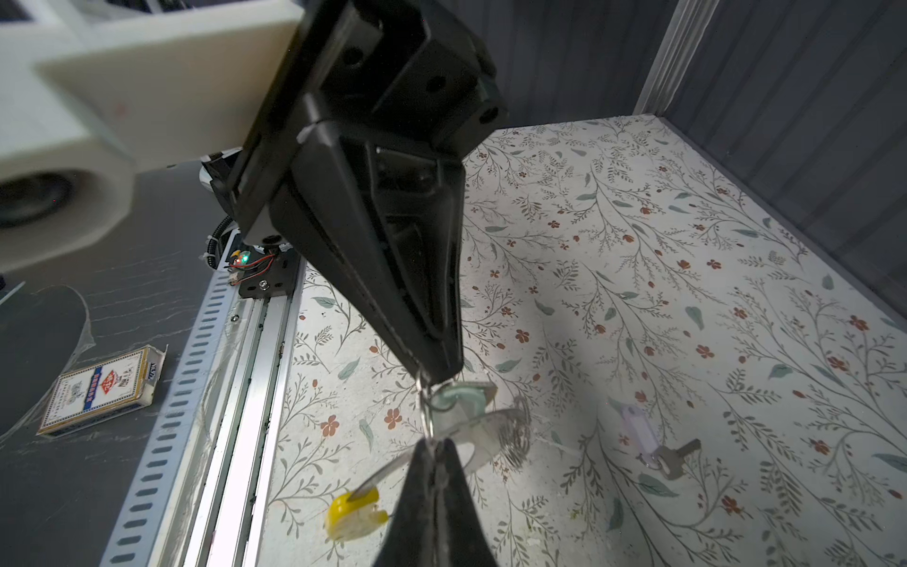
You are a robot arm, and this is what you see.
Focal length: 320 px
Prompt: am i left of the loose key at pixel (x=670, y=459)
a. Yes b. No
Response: a. Yes

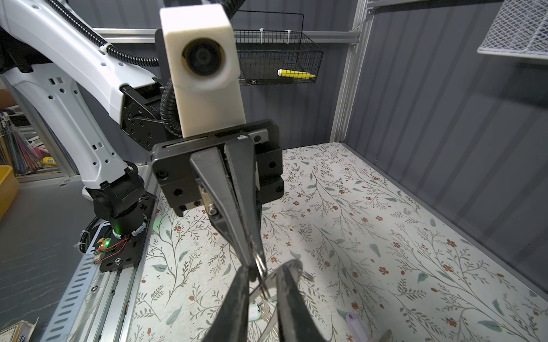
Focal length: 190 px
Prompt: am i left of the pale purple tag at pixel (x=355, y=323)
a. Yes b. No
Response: a. Yes

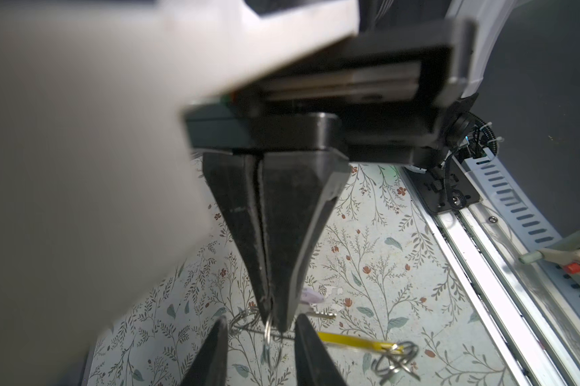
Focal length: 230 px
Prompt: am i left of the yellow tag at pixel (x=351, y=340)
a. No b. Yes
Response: b. Yes

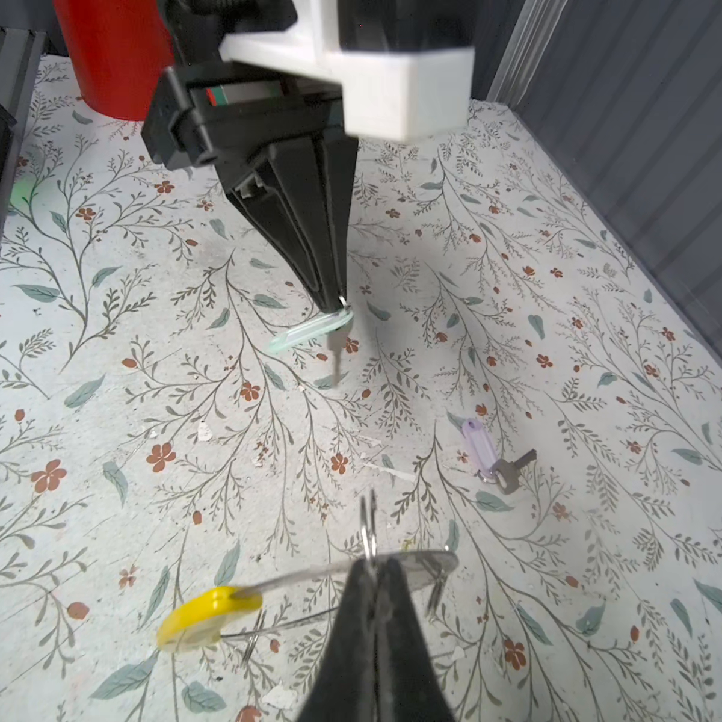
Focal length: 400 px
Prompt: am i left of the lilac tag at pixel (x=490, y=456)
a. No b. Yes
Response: b. Yes

